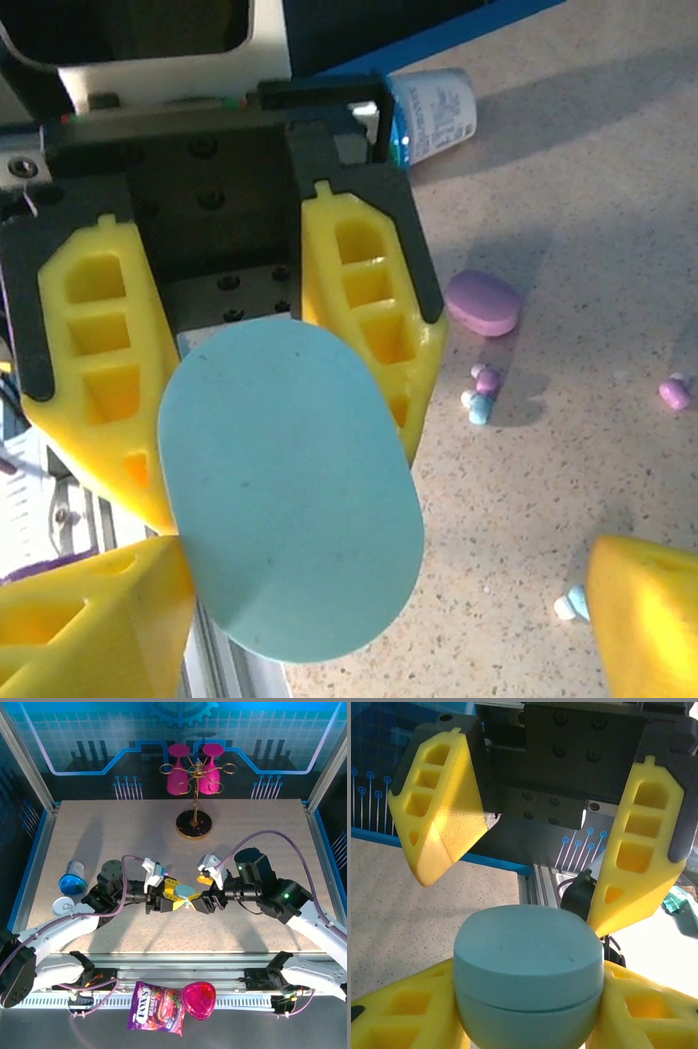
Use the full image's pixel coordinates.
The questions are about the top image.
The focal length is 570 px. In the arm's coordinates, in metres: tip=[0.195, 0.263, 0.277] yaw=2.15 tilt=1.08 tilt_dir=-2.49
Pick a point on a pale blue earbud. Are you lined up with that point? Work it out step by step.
Pale blue earbud: pixel (572, 603)
Going straight down, the gripper lands at: (391, 566)
Error right in the image ≈ 0.067 m
Error up in the image ≈ 0.042 m (measured in the arm's xy plane; from this camera angle, the point appears below the landing spot)
Image right, in the arm's axes = (cos(yaw), sin(yaw)) = (cos(2.15), sin(2.15)) = (-0.547, 0.837)
Image up, in the arm's axes = (-sin(yaw), cos(yaw)) = (-0.837, -0.547)
Move = error right × image right + error up × image up = 0.067 × (-0.547, 0.837) + 0.042 × (-0.837, -0.547) = (-0.072, 0.033) m
New position = tip + move = (0.195, 0.263) + (-0.072, 0.033) = (0.123, 0.296) m
Length of the move = √((-0.072)² + 0.033²) = 0.079 m
Lined up (within 0.02 m)? 0.079 ≥ 0.02, so no
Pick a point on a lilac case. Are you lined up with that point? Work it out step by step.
Lilac case: pixel (483, 303)
Going straight down, the gripper lands at: (391, 566)
Error right in the image ≈ 0.039 m
Error up in the image ≈ 0.248 m
Image right, in the arm's axes = (cos(yaw), sin(yaw)) = (cos(2.15), sin(2.15)) = (-0.547, 0.837)
Image up, in the arm's axes = (-sin(yaw), cos(yaw)) = (-0.837, -0.547)
Move = error right × image right + error up × image up = 0.039 × (-0.547, 0.837) + 0.248 × (-0.837, -0.547) = (-0.229, -0.103) m
New position = tip + move = (0.195, 0.263) + (-0.229, -0.103) = (-0.034, 0.160) m
Length of the move = √((-0.229)² + (-0.103)²) = 0.251 m
Lined up (within 0.02 m)? 0.251 ≥ 0.02, so no
